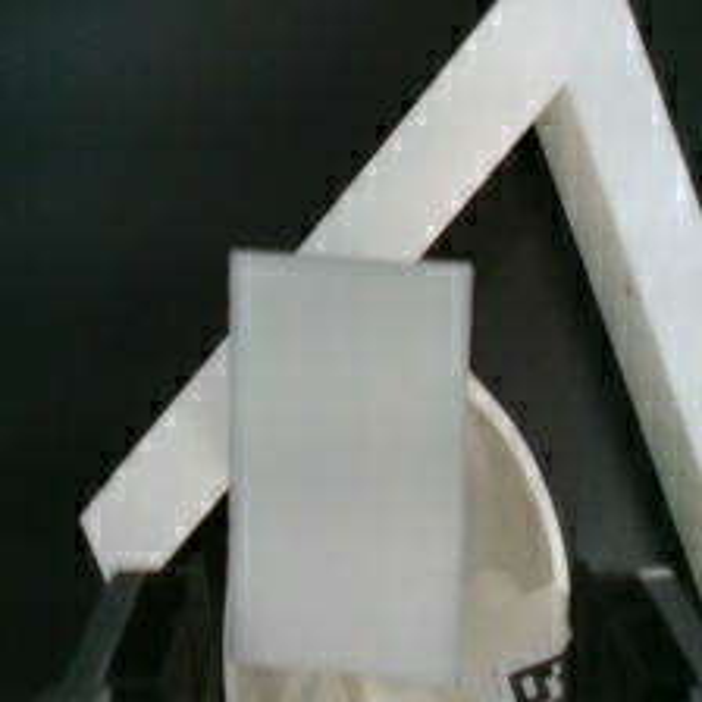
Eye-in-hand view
Q: Give me the depth of point (x=177, y=506).
A: 14.2 centimeters
Q: Give me the depth of point (x=36, y=590).
A: 17.7 centimeters
Q: Give me the depth of point (x=521, y=352).
A: 16.9 centimeters
Q: Give me the depth of point (x=336, y=477).
A: 7.2 centimeters
Q: Give me the depth of point (x=587, y=434).
A: 17.0 centimeters
Q: Give me the depth of point (x=684, y=408).
A: 13.9 centimeters
Q: Could you estimate how far point (x=446, y=502) is from the camera?
A: 7.1 centimeters
